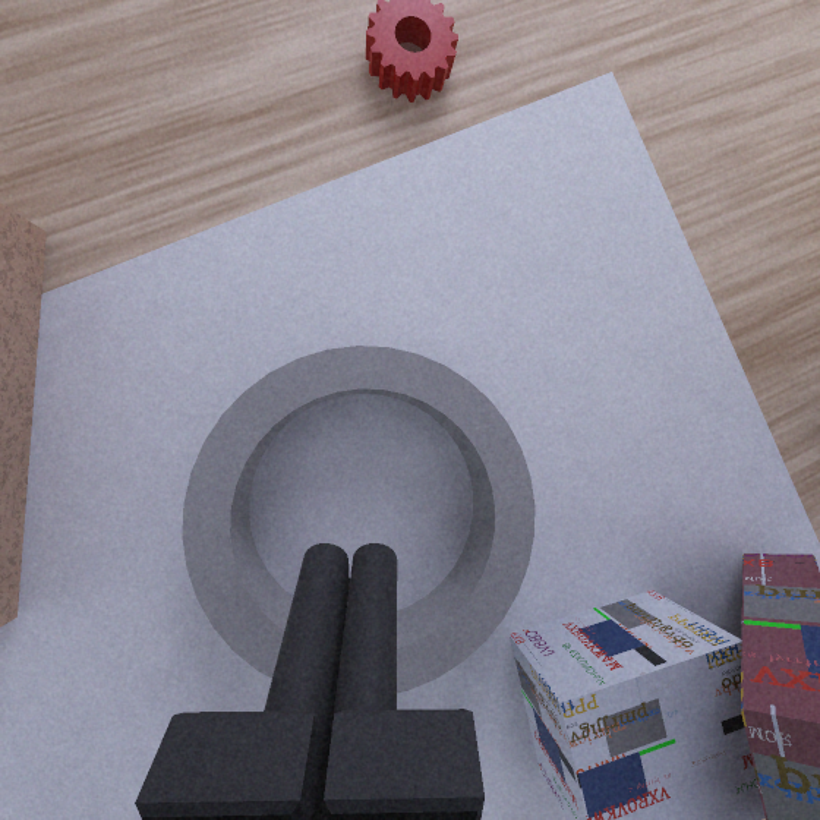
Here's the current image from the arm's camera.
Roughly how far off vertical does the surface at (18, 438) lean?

about 0°

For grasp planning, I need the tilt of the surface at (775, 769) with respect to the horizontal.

about 45°

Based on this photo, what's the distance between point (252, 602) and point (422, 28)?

about 19.1 centimeters

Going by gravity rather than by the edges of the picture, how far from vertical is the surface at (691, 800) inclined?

about 90°

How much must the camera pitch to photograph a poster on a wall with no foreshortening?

about 82°

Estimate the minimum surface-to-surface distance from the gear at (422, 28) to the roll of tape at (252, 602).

about 9.2 centimeters

